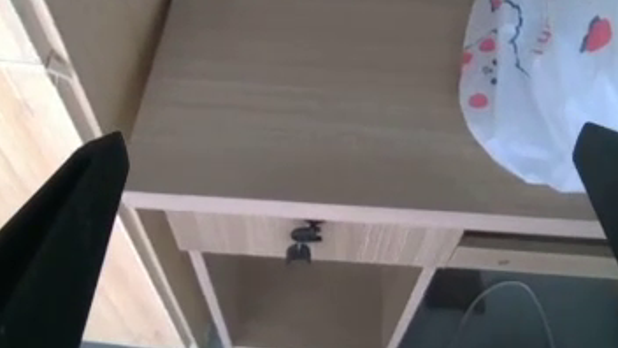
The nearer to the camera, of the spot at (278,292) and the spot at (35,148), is the spot at (35,148).
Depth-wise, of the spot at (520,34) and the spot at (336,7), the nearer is the spot at (520,34).
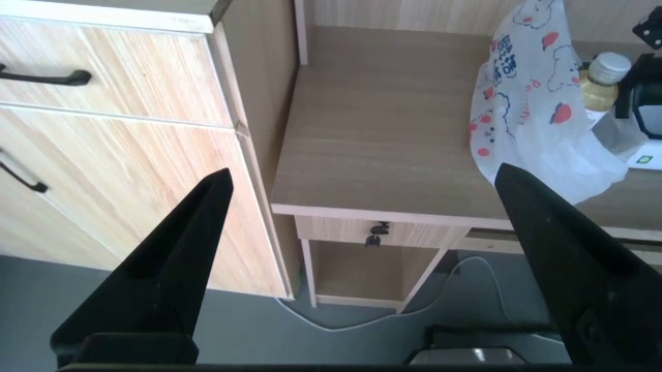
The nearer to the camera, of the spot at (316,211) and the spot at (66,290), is the spot at (316,211).
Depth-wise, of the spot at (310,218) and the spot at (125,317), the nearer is the spot at (125,317).
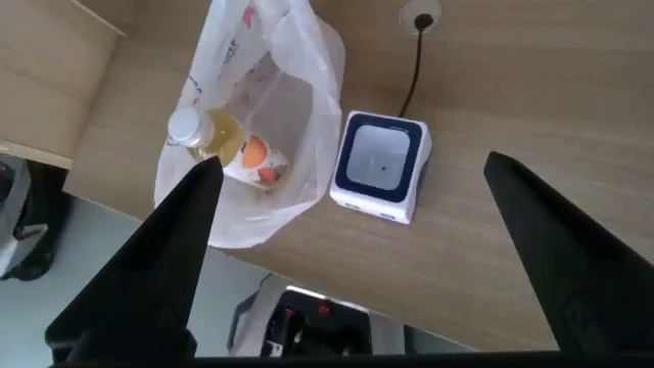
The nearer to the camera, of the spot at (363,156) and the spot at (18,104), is the spot at (363,156).
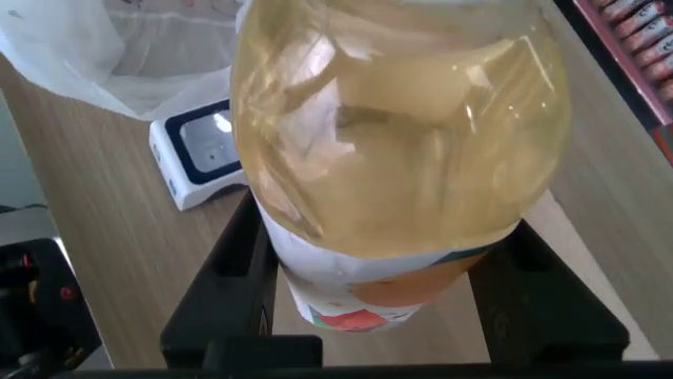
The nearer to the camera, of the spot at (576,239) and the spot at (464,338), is the spot at (576,239).
